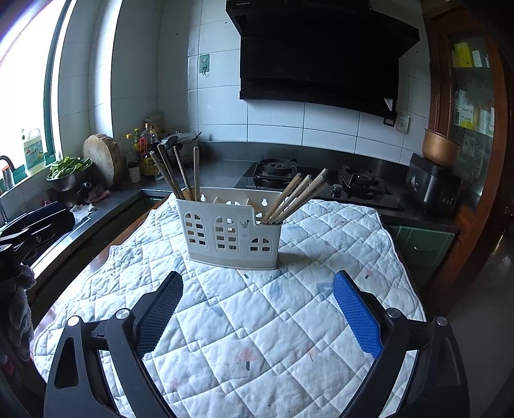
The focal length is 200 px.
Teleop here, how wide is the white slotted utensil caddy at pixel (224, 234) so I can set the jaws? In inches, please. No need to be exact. Looks like 7 inches.
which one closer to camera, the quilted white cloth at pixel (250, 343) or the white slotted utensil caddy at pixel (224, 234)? Looks like the quilted white cloth.
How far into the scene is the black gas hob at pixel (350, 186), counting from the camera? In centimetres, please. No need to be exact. It's roughly 83 centimetres from the lens.
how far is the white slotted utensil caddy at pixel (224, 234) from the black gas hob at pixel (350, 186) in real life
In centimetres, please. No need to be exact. It comes to 71 centimetres.
